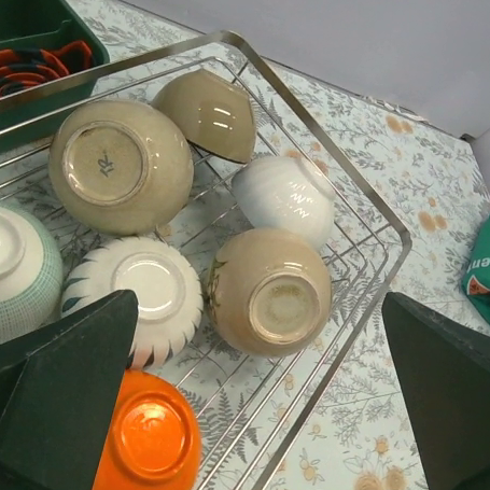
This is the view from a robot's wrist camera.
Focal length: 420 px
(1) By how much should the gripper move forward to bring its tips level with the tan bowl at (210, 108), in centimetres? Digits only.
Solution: 25.9
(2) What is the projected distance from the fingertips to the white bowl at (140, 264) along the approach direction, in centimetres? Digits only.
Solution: 11.4
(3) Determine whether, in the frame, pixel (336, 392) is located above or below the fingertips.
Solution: below
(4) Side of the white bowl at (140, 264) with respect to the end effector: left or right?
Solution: left
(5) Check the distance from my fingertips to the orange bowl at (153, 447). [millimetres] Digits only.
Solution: 165
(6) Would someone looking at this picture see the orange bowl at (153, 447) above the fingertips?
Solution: no
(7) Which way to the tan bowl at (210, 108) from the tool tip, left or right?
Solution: left
